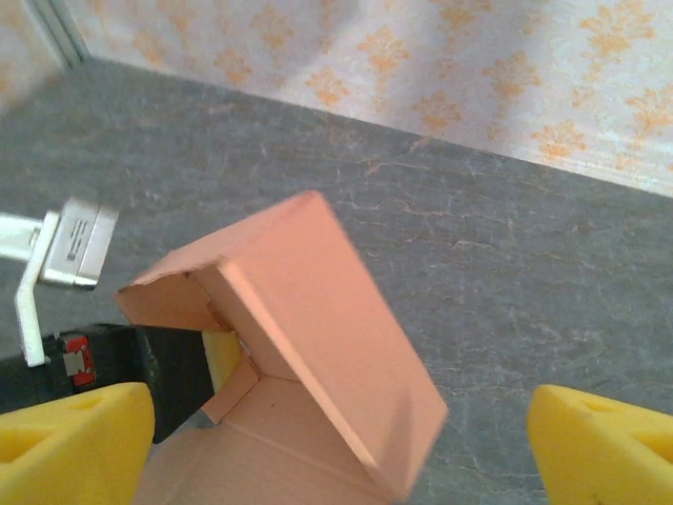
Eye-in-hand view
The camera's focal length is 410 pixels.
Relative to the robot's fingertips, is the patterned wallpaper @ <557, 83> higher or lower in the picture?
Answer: higher
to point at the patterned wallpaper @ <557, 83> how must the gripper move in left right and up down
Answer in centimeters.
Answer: right 22.3 and up 4.2
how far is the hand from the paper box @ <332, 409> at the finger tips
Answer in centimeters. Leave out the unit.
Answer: 3.2
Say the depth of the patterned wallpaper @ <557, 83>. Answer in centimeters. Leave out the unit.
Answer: 41.9
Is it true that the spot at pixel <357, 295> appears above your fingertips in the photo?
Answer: yes
